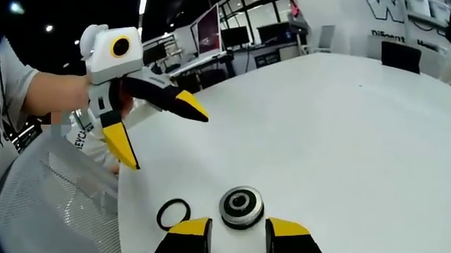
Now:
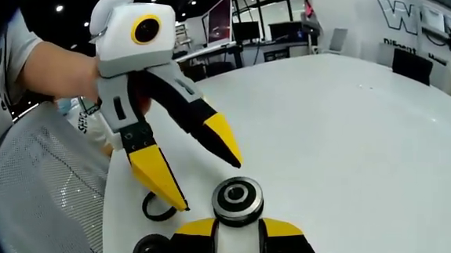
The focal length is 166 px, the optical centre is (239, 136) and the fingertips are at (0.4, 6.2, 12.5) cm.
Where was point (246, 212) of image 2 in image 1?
[249, 216]
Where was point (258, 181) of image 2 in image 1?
[257, 187]
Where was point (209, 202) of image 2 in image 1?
[217, 210]
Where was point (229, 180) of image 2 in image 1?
[233, 190]
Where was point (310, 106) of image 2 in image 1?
[302, 111]
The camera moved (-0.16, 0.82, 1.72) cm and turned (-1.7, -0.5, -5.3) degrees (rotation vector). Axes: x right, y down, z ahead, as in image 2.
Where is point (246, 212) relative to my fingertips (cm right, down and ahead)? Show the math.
In image 1: (249, 216)
Lens distortion: small
Corrected for the turn = (249, 216) rotated by (1.7, 0.5, 5.3) degrees = (243, 211)
Disparity in x = 243 - 246 = -3 px, too small to triangulate
Depth by eye ≈ 11.3 cm
Right of the camera ≈ 0.5 cm
Down from the camera ≈ 5.6 cm
From the fingertips = (right, down, depth) - fingertips = (0.5, 5.6, 11.3) - (0.4, 6.2, 12.5) = (0.1, -0.6, -1.2) cm
Between the fingers? yes
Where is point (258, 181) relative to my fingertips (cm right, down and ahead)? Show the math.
In image 1: (257, 187)
Lens distortion: small
Corrected for the turn = (257, 187) rotated by (1.7, 0.5, 5.3) degrees = (254, 183)
Disparity in x = 254 - 258 = -4 px, too small to triangulate
Depth by eye ≈ 15.8 cm
Right of the camera = (x - centre x) × depth / focal length = (258 - 239) × 15.8 / 166 = 1.8 cm
Down from the camera = (y - centre y) × depth / focal length = (181 - 136) × 15.8 / 166 = 4.3 cm
From the fingertips = (right, down, depth) - fingertips = (1.8, 4.3, 15.8) - (0.4, 6.2, 12.5) = (1.4, -1.9, 3.3) cm
Between the fingers? no
